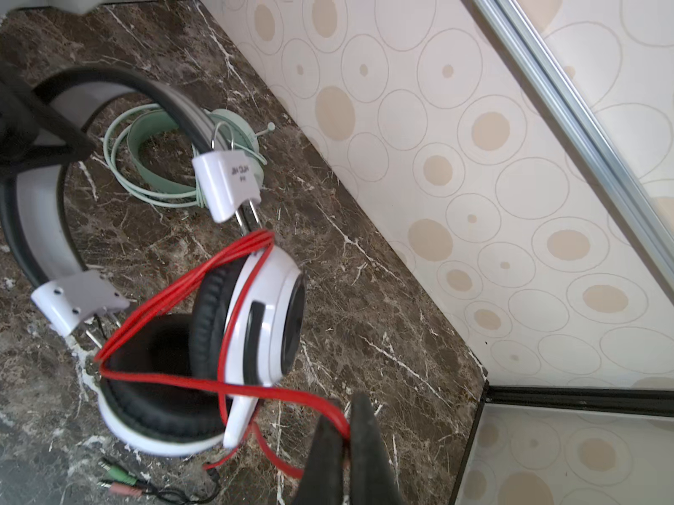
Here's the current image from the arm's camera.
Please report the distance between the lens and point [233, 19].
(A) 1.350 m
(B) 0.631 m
(B)
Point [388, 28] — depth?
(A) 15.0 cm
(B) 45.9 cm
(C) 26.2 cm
(B)
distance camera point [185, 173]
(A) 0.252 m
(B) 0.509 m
(B)
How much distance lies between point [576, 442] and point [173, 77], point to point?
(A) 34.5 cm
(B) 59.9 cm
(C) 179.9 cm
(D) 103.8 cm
(D)
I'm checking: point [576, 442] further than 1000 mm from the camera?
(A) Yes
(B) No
(B)
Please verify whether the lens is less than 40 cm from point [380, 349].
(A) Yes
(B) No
(B)
